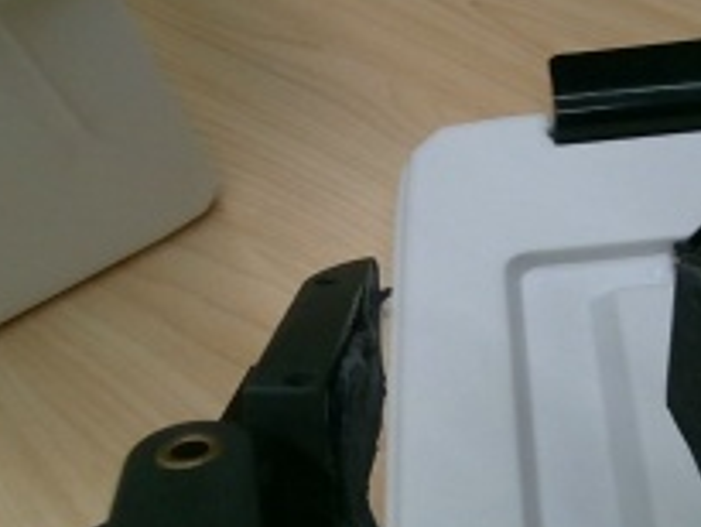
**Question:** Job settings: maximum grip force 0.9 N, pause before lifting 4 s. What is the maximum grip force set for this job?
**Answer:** 0.9 N

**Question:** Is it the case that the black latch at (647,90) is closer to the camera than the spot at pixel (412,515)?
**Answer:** nope

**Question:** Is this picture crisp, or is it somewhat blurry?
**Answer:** It is somewhat blurry, with soft edges and little fine detail.

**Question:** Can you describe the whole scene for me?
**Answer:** Black gripper fingers reach in over a light wood-grain surface, with a white plastic lid-like object on the right that has a recessed panel and a black clip-like piece on its edge. Another pale object with a rounded corner sits at the upper left.

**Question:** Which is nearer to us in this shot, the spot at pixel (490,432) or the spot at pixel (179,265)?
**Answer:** the spot at pixel (490,432)

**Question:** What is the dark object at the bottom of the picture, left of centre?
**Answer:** It is a black finger of the gripper, with a brass-coloured ring around a hole near its base.

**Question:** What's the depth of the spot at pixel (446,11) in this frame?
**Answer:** 34.3 centimeters

